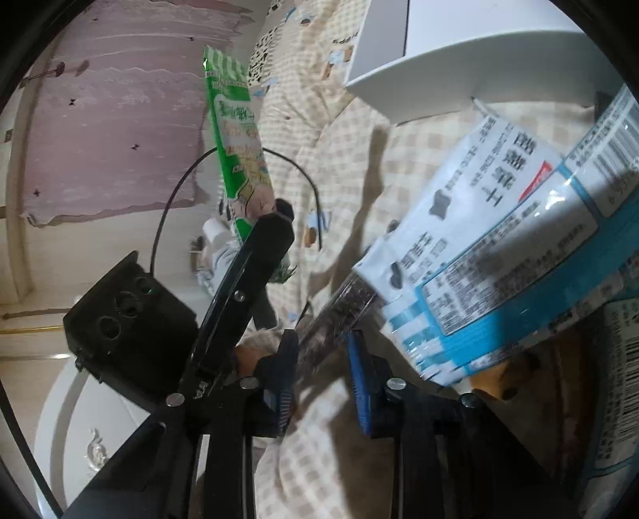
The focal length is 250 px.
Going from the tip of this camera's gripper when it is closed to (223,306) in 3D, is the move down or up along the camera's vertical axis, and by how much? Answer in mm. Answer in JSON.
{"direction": "up", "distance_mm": 19}

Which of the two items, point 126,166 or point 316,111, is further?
point 126,166

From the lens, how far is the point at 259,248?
0.12 meters

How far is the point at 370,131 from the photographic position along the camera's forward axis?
194 mm

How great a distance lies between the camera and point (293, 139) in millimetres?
402

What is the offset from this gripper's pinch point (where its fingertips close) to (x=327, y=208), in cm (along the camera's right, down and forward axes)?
(0.6, -11.9, 17.9)

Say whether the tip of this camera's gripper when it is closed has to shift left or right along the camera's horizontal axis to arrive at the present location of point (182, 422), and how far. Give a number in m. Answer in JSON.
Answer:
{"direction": "left", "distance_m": 0.044}

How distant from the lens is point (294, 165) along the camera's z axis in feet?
1.30

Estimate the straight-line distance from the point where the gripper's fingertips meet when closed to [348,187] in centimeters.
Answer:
17.1

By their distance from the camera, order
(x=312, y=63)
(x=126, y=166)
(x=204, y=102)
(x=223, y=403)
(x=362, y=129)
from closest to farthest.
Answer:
(x=223, y=403)
(x=362, y=129)
(x=312, y=63)
(x=126, y=166)
(x=204, y=102)

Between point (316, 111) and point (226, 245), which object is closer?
point (316, 111)

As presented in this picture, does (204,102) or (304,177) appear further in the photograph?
(204,102)

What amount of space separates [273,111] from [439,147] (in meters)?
0.42

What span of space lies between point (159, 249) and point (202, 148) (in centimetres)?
62.5

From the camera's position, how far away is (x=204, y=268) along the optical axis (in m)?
0.99

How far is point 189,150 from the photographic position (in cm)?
109.1

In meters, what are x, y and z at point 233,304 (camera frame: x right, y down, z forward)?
(-0.046, 0.016, 0.121)

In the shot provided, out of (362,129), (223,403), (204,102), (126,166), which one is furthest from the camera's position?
(204,102)

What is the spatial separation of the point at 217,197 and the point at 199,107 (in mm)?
555

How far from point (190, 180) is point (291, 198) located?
1110mm

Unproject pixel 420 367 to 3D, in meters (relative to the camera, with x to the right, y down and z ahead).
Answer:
(0.050, 0.048, 0.112)

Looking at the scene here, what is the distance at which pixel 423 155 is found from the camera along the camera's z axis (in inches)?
4.92

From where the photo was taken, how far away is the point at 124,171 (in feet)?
2.96

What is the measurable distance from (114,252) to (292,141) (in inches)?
50.61

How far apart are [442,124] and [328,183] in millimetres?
200

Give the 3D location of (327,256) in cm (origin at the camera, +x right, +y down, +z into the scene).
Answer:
(0.5, -1.7, 24.1)

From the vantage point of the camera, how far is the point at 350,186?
0.24 meters
